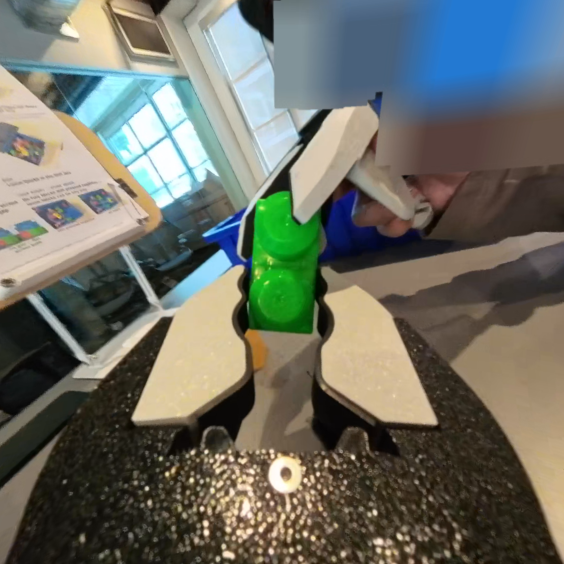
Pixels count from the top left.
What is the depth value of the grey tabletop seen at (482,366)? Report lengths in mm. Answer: 162 millimetres
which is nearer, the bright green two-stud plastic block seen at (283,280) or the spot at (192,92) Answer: The bright green two-stud plastic block seen at (283,280)
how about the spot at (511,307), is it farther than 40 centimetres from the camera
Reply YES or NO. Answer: NO
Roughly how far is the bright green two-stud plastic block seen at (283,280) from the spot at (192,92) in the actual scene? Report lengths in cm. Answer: 484.0 centimetres
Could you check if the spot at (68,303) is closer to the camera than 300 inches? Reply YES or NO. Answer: YES
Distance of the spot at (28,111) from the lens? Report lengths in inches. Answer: 16.2 inches
